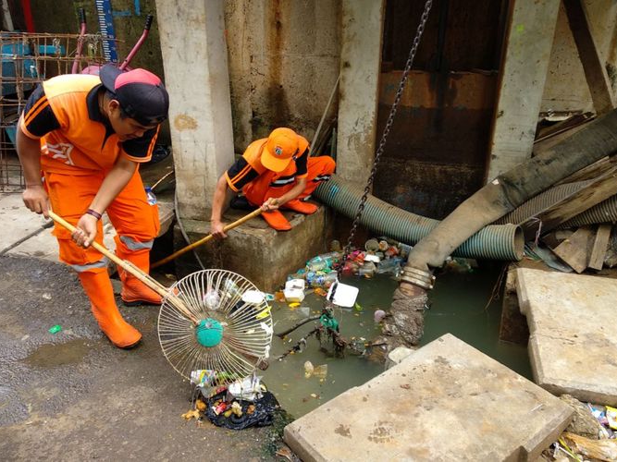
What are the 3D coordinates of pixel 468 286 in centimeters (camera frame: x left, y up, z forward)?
(-176, -62, 511)

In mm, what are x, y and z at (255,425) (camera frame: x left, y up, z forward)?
(335, -1237, 2958)

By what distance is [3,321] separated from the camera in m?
3.87

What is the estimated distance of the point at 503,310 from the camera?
4.13 metres

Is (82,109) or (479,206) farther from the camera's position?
(479,206)

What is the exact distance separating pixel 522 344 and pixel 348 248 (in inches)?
73.7

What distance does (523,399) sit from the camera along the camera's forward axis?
2.57 metres

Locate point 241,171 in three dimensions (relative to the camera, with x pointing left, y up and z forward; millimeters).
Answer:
(609, 546, 4254)

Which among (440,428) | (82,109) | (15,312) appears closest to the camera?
(440,428)

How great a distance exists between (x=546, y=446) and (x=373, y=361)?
61.5 inches

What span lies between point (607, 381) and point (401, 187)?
11.4 ft

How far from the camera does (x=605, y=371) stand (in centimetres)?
276

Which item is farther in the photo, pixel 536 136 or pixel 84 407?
pixel 536 136

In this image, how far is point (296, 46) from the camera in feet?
18.2

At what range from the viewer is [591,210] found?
435 centimetres

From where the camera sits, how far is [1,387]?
3.23m

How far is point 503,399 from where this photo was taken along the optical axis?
2.57 m

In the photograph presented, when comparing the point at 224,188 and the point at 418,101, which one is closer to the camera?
the point at 224,188

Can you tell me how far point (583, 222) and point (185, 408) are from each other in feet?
12.8

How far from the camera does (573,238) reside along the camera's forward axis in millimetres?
4400

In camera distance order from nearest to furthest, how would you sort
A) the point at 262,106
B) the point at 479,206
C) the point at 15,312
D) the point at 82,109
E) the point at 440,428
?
the point at 440,428 → the point at 82,109 → the point at 15,312 → the point at 479,206 → the point at 262,106

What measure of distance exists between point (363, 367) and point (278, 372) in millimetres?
685

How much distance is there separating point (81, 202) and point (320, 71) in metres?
3.29
